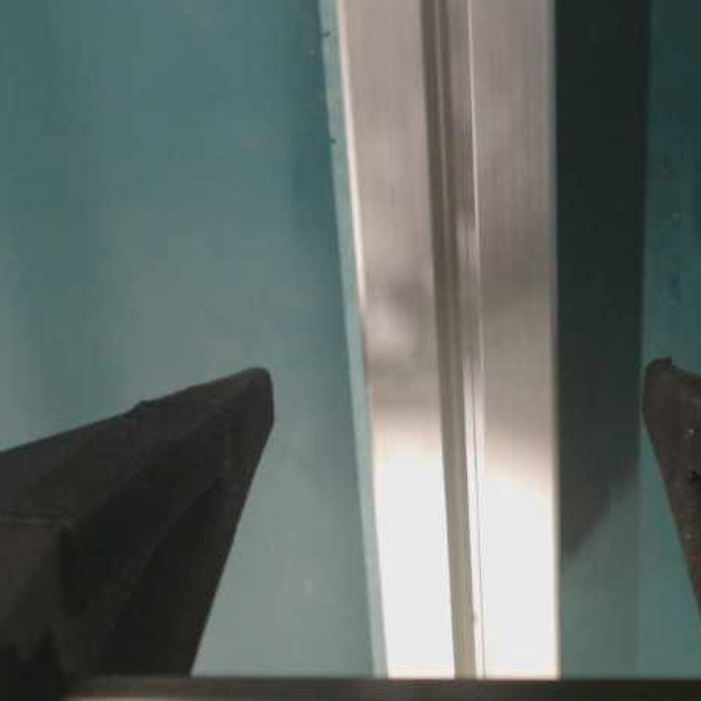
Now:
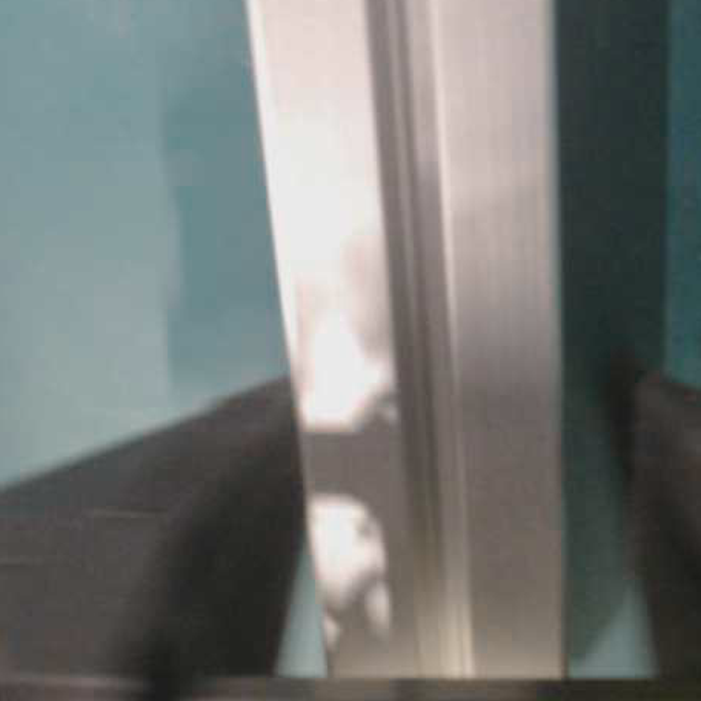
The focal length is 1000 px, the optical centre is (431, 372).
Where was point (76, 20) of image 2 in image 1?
[172, 16]
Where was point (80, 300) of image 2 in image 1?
[167, 243]
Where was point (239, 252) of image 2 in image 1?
[297, 206]
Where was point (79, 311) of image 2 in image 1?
[165, 252]
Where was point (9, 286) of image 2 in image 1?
[110, 231]
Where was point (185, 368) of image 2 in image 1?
[250, 300]
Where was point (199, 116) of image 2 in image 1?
[269, 94]
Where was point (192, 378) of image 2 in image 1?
[256, 310]
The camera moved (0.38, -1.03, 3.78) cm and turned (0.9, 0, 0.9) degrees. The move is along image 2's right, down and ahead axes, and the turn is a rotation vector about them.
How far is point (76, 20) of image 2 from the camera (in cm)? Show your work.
In image 1: (172, 16)
Lens distortion: small
Without the rotation = (172, 16) rotated by (-0.9, 0, -0.9) degrees = (168, 38)
Disparity in x = 168 - 76 = 92 px
Pixels from centre = 168 - 431 = -263 px
Depth = (focal length × move right - pixels from centre × move ahead) / disparity = (1000 × 0.38 - (-263) × 3.78) / 92 = (380 - (-994.14)) / 92 = 1374.14 / 92 = 14.9 cm
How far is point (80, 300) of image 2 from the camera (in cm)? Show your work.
In image 1: (167, 243)
Lens distortion: small
Without the rotation = (167, 243) rotated by (-0.9, 0, -0.9) degrees = (166, 263)
Disparity in x = 166 - 80 = 86 px
Pixels from centre = 166 - 431 = -265 px
Depth = (focal length × move right - pixels from centre × move ahead) / disparity = (1000 × 0.38 - (-265) × 3.78) / 86 = (380 - (-1001.7)) / 86 = 1381.7 / 86 = 16.1 cm
